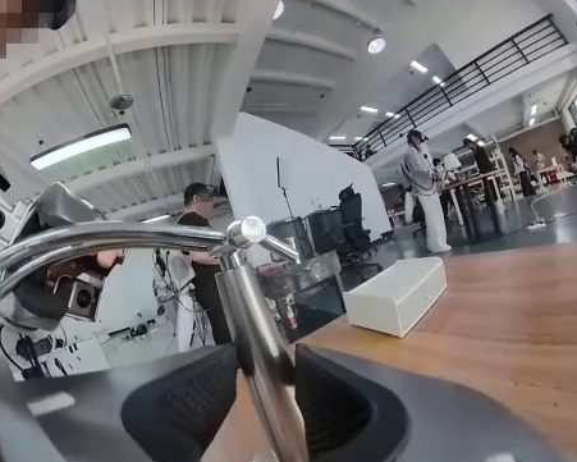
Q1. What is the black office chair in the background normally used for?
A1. Sitting on

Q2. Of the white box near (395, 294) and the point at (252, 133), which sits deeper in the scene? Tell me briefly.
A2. The point at (252, 133).

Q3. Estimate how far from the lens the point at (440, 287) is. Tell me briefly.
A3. It's roughly 42.3 cm from the lens.

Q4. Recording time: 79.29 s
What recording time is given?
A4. 79.29 s

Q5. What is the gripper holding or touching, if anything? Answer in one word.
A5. Rod

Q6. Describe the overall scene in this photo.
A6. The view is of a large indoor workspace with a white beamed ceiling, bright lights and a railed upper level. A wooden table fills the lower right, with dark gripper parts and a metal rod in the foreground. Several people are standing around the room, and there are office chairs near a white partition.

